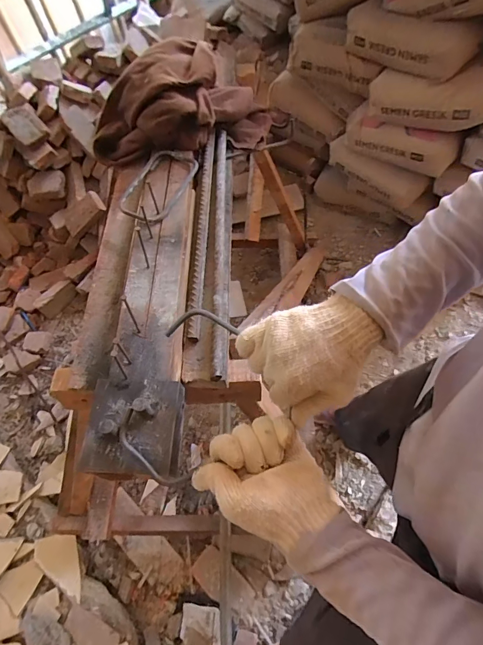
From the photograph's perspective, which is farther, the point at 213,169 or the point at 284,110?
the point at 284,110

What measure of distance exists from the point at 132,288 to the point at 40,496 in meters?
0.926

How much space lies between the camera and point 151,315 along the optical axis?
0.478 metres

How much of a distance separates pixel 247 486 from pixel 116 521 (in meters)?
0.781

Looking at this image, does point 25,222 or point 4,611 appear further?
point 25,222

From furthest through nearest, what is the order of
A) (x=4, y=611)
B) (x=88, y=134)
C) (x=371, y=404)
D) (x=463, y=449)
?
(x=88, y=134) → (x=4, y=611) → (x=371, y=404) → (x=463, y=449)

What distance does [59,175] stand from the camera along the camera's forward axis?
141.9 cm

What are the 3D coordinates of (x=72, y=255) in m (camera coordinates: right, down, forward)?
(-0.739, -0.294, 1.618)

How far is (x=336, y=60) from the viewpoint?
1204 mm

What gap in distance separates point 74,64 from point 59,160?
1.358 ft

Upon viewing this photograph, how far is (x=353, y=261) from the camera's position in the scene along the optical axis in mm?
1576

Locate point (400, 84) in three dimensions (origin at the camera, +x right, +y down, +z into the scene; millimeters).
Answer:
(466, -699, 1084)

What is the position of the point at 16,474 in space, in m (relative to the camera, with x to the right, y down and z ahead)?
(-0.667, 0.448, 1.092)

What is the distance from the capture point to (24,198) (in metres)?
1.446

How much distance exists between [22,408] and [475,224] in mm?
1436

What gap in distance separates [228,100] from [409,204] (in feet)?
3.331

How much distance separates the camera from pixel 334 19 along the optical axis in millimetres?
1166

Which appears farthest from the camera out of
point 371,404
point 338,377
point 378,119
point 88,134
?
point 88,134

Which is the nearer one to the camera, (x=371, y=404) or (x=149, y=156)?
(x=149, y=156)

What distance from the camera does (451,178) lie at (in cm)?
122.6

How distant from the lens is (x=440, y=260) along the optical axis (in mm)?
330

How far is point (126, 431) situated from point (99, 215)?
1.209 meters

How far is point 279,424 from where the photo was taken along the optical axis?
1.199 ft
